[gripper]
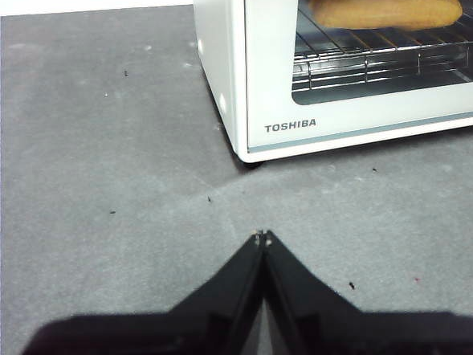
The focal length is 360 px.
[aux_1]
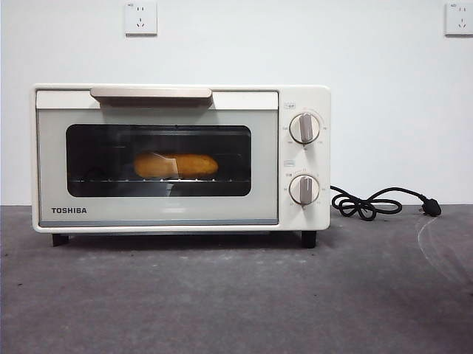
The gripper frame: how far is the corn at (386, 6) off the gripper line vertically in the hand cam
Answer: 3.5 inches up
